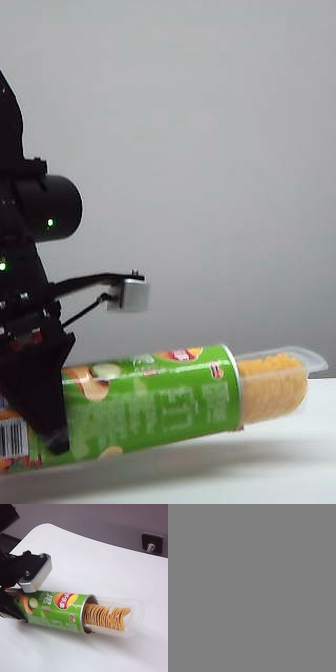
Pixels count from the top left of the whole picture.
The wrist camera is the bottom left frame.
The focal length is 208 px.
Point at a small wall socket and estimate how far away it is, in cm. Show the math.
Location: (151, 542)
Opposite edges: (142, 542), (162, 546)
Apparent size = sqrt((162 - 142)^2 + (546 - 542)^2) = 20 px
Real size ≈ 8.7 cm
Depth = focal length * real size / apparent size = 208 * 8.7 / 20 = 90.5 cm
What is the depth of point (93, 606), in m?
0.33
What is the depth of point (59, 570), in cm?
53.7
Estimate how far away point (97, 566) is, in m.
0.50
